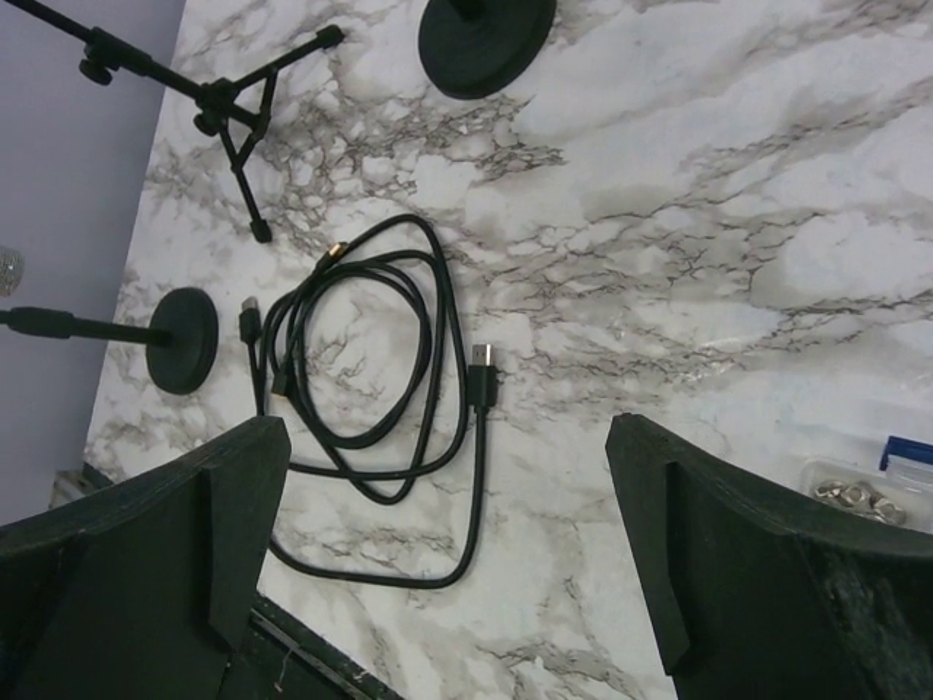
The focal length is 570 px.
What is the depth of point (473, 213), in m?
0.403
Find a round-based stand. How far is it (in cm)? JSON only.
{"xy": [477, 44], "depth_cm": 39.8}
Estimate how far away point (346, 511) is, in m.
0.438
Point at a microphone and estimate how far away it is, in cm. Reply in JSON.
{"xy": [10, 261], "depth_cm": 43.8}
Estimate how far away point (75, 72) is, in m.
0.637
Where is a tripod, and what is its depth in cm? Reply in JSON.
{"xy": [108, 54], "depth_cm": 42.2}
